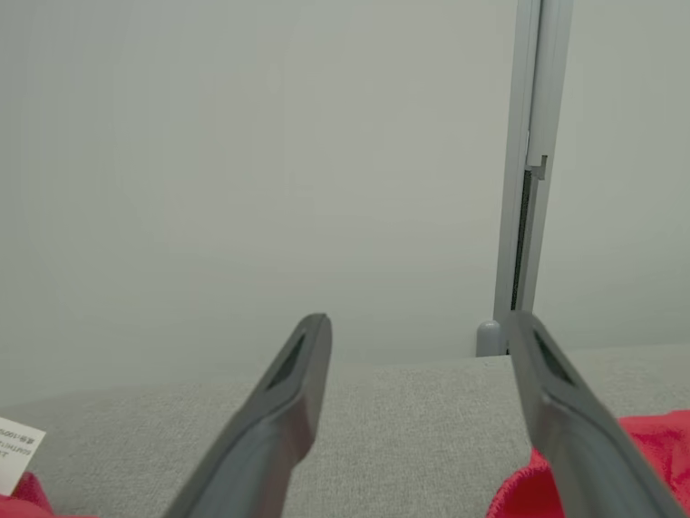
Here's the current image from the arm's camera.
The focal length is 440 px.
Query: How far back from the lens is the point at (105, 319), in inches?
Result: It's roughly 29 in from the lens.
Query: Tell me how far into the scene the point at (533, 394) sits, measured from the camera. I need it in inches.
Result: Depth: 3 in.
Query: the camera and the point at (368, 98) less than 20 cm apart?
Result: no
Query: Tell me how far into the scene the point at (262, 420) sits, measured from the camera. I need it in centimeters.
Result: It's about 8 cm away.
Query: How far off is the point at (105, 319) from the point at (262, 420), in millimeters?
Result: approx 740 mm
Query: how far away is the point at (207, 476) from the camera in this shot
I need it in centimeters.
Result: Depth: 7 cm.
